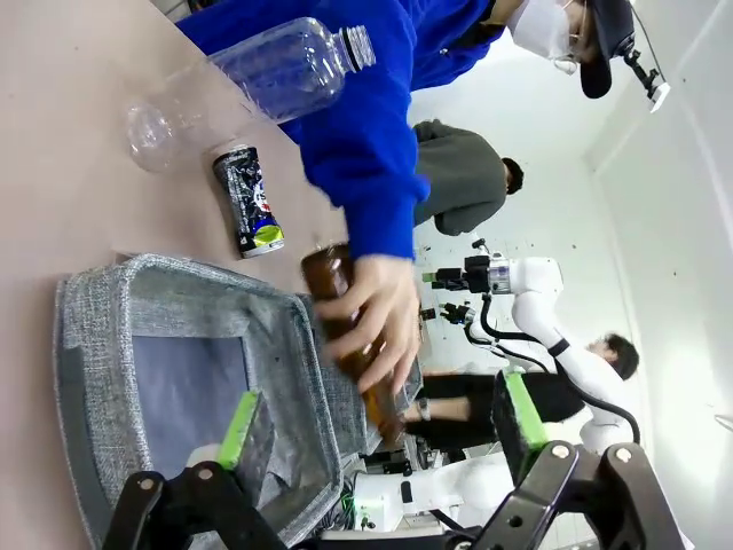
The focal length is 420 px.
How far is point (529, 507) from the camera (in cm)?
7.2
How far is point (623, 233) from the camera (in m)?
3.250
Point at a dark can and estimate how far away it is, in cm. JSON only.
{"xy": [250, 201], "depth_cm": 46.4}
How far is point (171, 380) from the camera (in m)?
0.314
